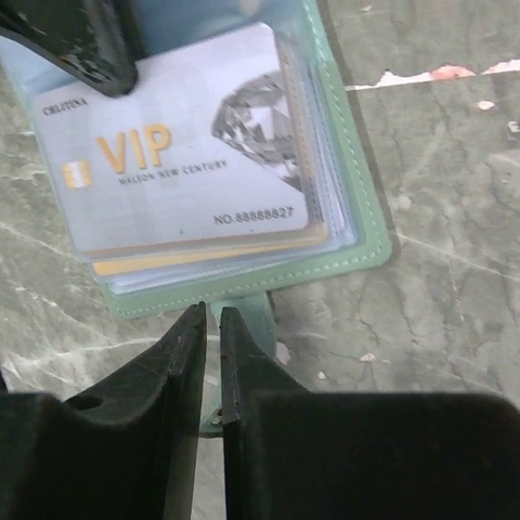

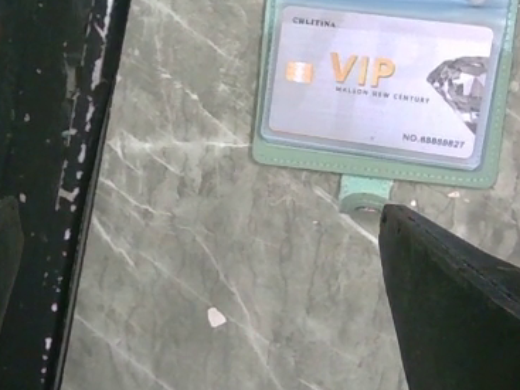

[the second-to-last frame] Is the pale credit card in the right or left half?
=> left
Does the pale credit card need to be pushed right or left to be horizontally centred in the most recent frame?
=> left
